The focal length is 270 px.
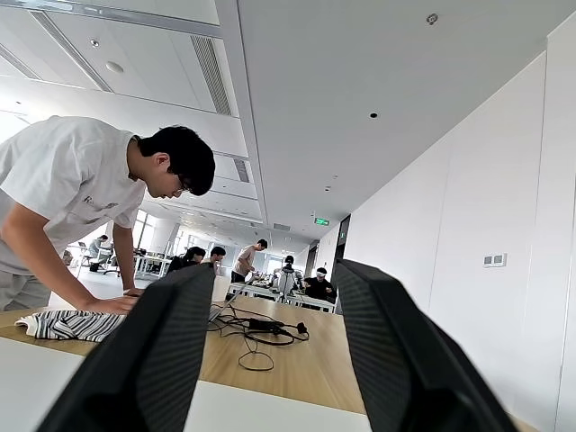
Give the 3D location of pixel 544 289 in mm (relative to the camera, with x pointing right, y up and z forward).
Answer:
(981, -203, 1025)

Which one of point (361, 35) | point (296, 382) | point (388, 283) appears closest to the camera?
point (388, 283)

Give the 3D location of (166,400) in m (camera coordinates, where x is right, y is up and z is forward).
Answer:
(-0.027, -0.038, 0.063)

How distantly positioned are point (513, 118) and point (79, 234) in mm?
2041

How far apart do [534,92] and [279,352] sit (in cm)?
173.1

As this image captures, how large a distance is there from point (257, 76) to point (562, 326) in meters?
2.055

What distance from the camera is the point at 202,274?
8.8 cm

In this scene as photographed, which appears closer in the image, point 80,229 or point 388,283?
point 388,283

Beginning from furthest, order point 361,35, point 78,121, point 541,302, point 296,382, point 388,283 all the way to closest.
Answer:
point 361,35
point 541,302
point 78,121
point 296,382
point 388,283

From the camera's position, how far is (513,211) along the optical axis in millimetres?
1275

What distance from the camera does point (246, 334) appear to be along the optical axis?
75.5 centimetres

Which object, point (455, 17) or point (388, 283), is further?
point (455, 17)

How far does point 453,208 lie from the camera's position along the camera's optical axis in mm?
1725

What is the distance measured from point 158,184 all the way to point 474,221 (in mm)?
1576

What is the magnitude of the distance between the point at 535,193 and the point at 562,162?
0.480ft

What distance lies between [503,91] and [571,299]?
1269 mm

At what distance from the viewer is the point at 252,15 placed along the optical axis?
147.7cm

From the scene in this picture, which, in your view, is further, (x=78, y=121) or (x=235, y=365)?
(x=78, y=121)

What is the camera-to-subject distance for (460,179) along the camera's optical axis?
5.693ft

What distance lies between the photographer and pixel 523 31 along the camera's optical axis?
1299 mm

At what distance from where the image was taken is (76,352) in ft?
1.450

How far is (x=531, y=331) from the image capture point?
3.374 ft

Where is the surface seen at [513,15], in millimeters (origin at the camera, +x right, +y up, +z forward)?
(1065, 1029, 1243)
